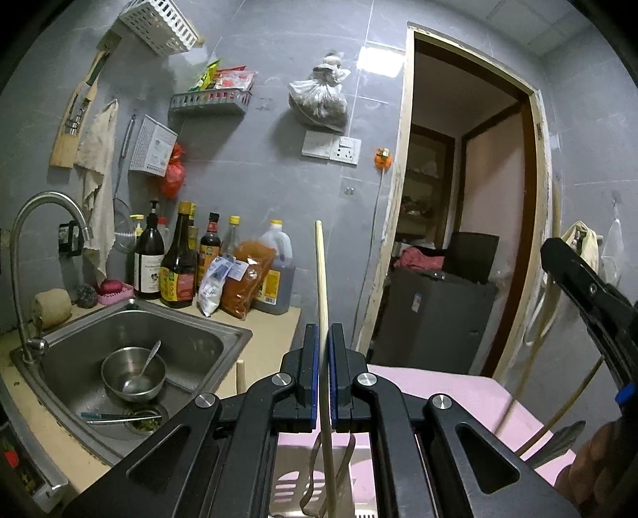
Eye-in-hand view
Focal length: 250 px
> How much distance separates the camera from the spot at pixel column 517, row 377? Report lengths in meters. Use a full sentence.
The estimated depth of the spot at pixel column 517, row 377 from the camera is 0.779 m.
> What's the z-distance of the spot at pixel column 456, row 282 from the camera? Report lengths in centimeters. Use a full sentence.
From the lens, the spot at pixel column 456, row 282 is about 119.0 cm away.
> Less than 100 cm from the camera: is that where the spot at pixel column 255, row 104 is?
Yep
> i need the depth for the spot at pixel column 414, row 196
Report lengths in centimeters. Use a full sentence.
Seen from the camera, the spot at pixel column 414, row 196 lies at a depth of 196.6 cm.
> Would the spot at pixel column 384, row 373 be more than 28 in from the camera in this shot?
Nope
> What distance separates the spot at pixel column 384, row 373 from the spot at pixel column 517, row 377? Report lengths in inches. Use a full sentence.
The estimated distance from the spot at pixel column 517, row 377 to the spot at pixel column 384, row 373 is 36.5 in.
